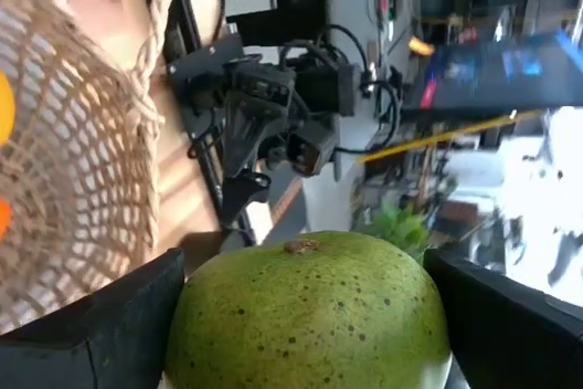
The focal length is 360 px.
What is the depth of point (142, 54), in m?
0.226
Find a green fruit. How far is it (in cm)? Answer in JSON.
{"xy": [308, 319], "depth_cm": 7.4}
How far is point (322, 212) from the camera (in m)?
3.936
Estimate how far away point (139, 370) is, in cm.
7.7
